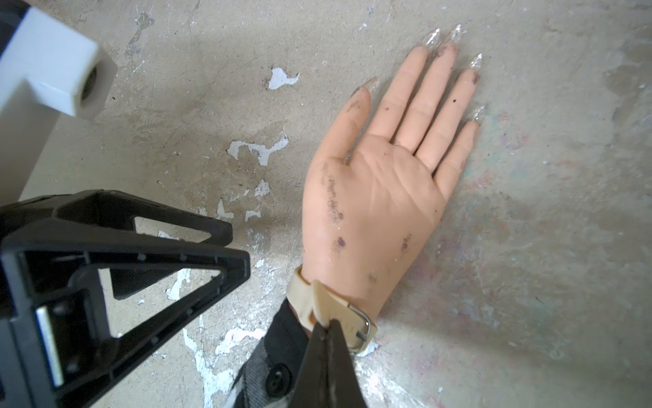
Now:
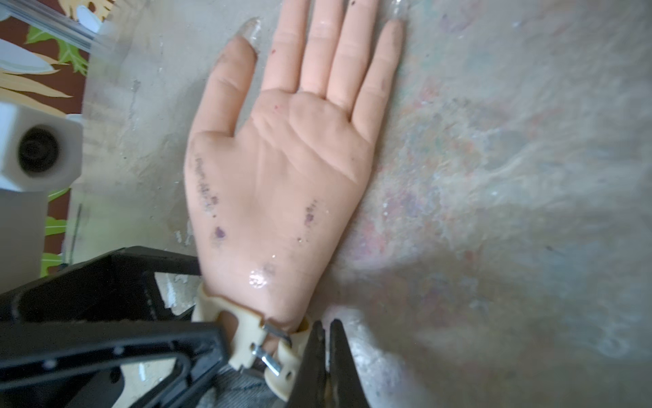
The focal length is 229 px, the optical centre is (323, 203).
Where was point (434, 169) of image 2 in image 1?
[479, 233]
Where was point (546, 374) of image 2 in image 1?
[521, 366]
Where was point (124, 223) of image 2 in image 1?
[105, 175]
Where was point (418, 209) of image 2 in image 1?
[463, 256]
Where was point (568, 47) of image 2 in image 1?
[568, 189]
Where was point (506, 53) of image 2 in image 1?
[536, 177]
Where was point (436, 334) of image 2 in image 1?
[461, 337]
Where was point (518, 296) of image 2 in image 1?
[515, 322]
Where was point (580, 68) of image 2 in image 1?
[571, 204]
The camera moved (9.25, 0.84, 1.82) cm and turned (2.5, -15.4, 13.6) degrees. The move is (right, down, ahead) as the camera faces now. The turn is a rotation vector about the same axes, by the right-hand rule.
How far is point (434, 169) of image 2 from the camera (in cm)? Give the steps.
Same point in image 1: (479, 233)
Lens distortion: small
Corrected for the turn = (479, 233) rotated by (-2.5, 15.4, -13.6) degrees = (598, 196)
Shift in x = 598 - 434 = 164 px
Pixels from centre = 598 - 323 = 275 px
Depth = (focal length · move right - pixels from centre · move ahead) / shift = (229 · 9.25 - 275 · 1.82) / 164 = (2118.25 - 500.5) / 164 = 1617.75 / 164 = 9.9 cm
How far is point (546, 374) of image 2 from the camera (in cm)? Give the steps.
Same point in image 1: (521, 366)
Lens distortion: small, but non-square pixels can throw off triangulation
Depth ≈ 7.5 cm
